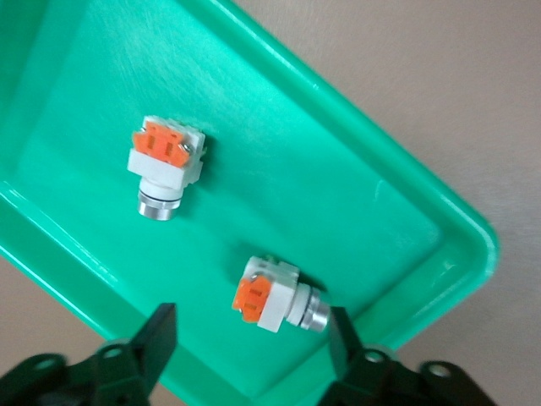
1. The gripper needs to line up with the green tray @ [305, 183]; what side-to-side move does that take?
Right by 0.031 metres
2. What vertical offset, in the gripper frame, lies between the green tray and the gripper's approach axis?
Up by 0.072 metres
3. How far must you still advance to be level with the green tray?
0.057 metres
